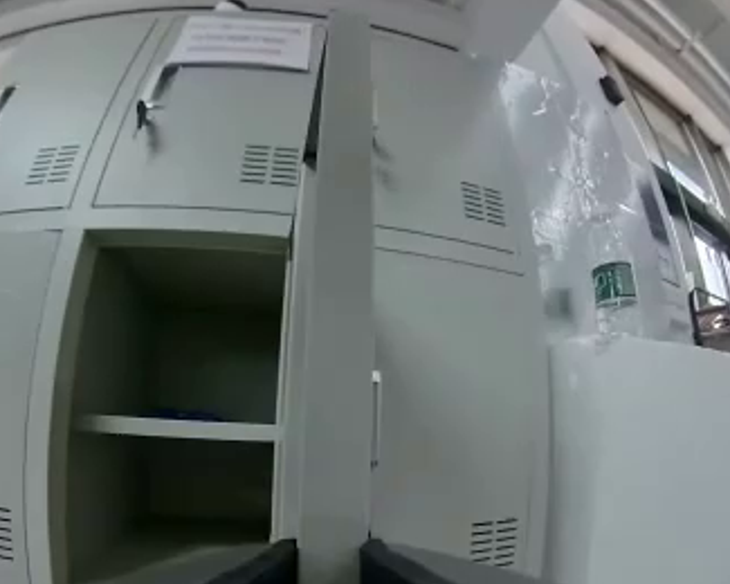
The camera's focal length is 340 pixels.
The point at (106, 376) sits 14 inches from the camera.
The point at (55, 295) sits 11 inches from the camera.
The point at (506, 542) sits 13 inches from the camera.
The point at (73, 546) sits 9 inches from the camera.
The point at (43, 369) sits 10 inches from the camera.
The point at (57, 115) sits 15 inches from the camera.
